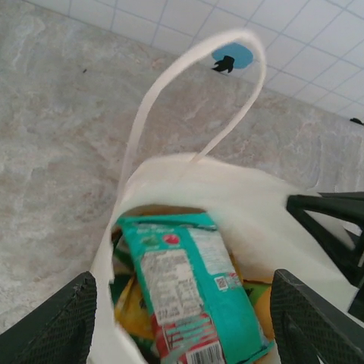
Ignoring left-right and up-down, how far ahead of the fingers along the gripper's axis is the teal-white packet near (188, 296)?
Approximately 4.5 inches.
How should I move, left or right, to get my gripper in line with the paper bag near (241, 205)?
Right.
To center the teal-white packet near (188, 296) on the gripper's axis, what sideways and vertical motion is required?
Right by 0.2 inches / down by 5.2 inches.
